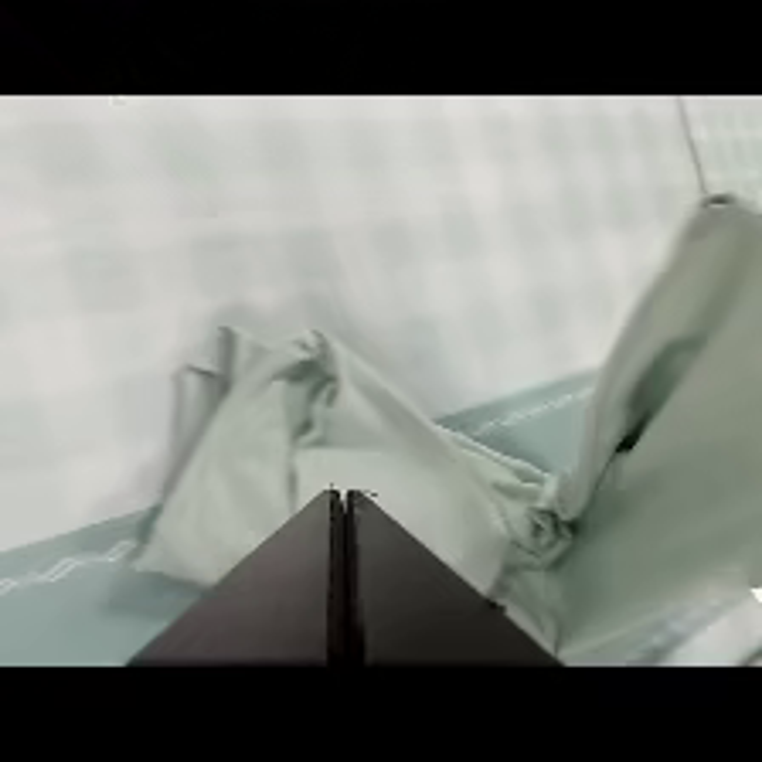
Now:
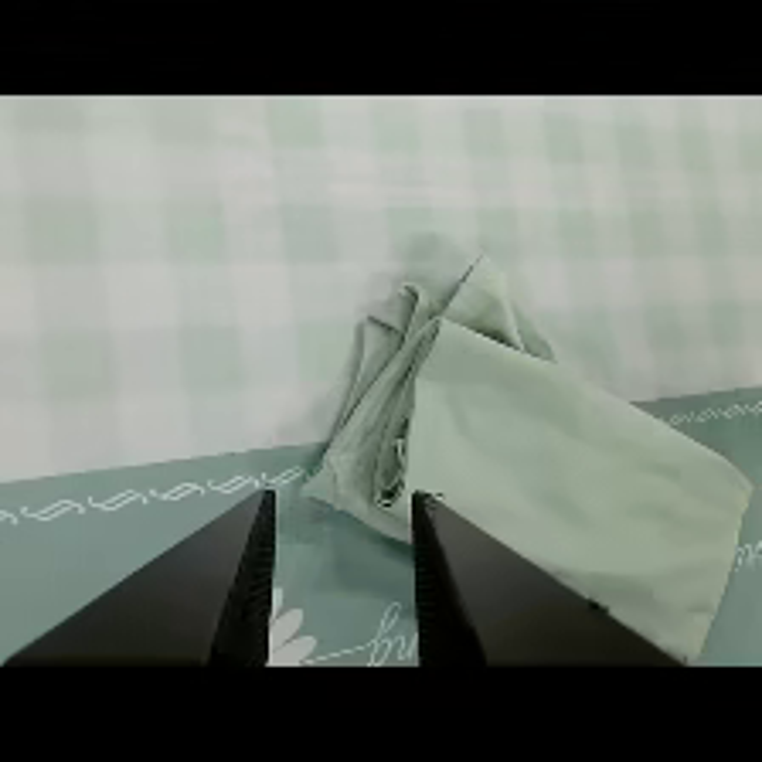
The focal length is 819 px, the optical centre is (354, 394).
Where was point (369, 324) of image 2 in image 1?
[187, 374]
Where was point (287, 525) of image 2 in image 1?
[126, 604]
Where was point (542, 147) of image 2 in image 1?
[348, 158]
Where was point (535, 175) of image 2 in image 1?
[344, 187]
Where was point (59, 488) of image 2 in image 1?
out of view
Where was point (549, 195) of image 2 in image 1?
[361, 207]
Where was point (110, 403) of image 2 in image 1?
out of view
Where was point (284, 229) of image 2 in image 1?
[78, 283]
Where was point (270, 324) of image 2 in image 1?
[77, 390]
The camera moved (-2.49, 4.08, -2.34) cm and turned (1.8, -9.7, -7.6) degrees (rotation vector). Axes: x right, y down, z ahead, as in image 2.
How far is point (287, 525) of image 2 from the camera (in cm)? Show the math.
Match in image 1: (126, 604)
Lens distortion: small
Corrected for the turn = (126, 604) rotated by (-1.8, 9.7, 7.6) degrees = (242, 602)
Parallax in y = 602 − 525 = 77 px
Pixels from centre = 602 − 394 = 208 px
Depth = (focal length × move down − pixels from centre × move ahead) / parallax = (819 × 4.08 − 208 × (-2.34)) / 77 = (3341.52 − (-486.72)) / 77 = 3828.24 / 77 = 49.7 cm
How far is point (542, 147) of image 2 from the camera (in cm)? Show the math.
Match in image 1: (348, 158)
Lens distortion: small
Corrected for the turn = (348, 158) rotated by (-1.8, 9.7, 7.6) degrees = (517, 193)
Parallax in y = 193 − 147 = 46 px
Pixels from centre = 193 − 394 = -201 px
Depth = (focal length × move down − pixels from centre × move ahead) / parallax = (819 × 4.08 − (-201) × (-2.34)) / 46 = (3341.52 − 470.34) / 46 = 2871.18 / 46 = 62.4 cm
